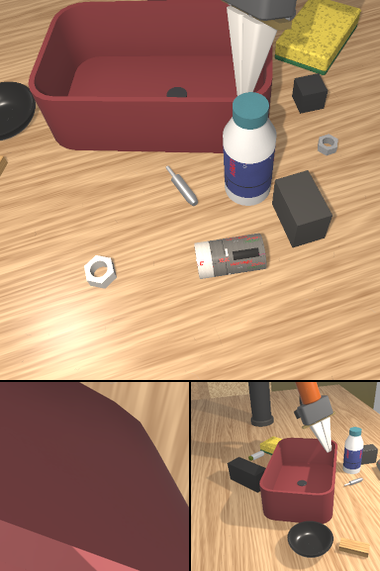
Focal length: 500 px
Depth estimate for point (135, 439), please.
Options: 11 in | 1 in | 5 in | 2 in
5 in
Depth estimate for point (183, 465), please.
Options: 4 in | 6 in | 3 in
6 in
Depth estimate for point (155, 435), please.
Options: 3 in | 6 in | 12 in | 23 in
6 in
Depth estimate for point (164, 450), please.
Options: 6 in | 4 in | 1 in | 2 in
6 in
